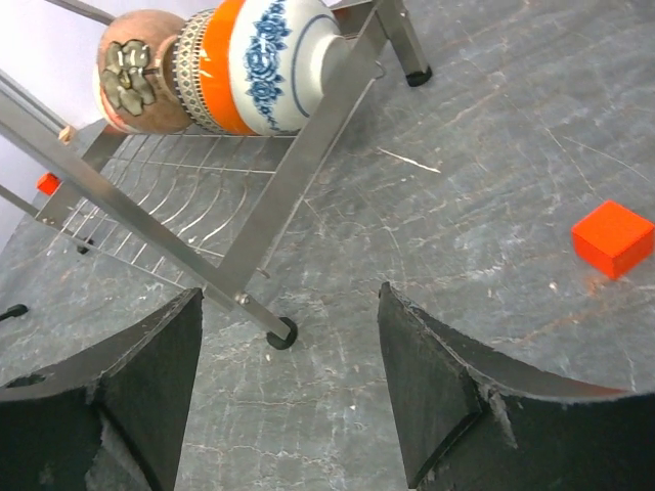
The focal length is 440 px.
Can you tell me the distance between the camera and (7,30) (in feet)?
2.327

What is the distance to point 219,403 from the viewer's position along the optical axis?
319 millimetres

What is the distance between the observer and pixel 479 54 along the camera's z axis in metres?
0.385

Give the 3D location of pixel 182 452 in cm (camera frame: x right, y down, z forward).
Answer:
(-10.5, 15.0, 31.1)

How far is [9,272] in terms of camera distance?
65.2 centimetres

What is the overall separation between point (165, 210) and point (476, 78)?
356mm

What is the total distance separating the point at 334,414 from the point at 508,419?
22.7 centimetres

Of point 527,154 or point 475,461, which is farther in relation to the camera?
point 527,154

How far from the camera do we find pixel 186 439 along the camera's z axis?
12.45 inches

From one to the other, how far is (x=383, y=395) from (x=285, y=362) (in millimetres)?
79

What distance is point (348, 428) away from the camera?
0.263 meters

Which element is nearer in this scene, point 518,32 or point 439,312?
point 439,312

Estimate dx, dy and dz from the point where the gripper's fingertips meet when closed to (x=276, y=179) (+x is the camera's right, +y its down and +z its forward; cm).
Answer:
(-2.1, -6.1, 14.2)

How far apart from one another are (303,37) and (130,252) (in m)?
0.324

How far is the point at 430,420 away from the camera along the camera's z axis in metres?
0.095

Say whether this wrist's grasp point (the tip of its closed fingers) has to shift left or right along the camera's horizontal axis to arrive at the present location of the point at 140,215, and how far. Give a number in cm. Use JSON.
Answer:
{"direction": "left", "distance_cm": 8.0}

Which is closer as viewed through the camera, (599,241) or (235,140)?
(599,241)

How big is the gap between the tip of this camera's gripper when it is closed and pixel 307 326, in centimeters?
17.5

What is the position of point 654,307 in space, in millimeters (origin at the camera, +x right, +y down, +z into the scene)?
(158, 30, 225)

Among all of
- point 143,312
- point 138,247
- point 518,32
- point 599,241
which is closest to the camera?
point 599,241

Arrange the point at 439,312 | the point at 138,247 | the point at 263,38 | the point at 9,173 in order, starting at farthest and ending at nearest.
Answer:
the point at 9,173, the point at 138,247, the point at 263,38, the point at 439,312

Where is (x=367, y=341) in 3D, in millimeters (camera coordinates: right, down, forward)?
(26, 62, 289)

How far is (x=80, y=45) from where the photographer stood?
28.26 inches

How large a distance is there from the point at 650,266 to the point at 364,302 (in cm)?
15.8

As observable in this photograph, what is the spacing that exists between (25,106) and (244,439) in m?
0.876

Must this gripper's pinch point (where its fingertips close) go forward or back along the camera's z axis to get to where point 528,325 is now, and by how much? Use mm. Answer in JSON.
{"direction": "forward", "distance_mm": 98}

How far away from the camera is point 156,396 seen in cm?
9.5
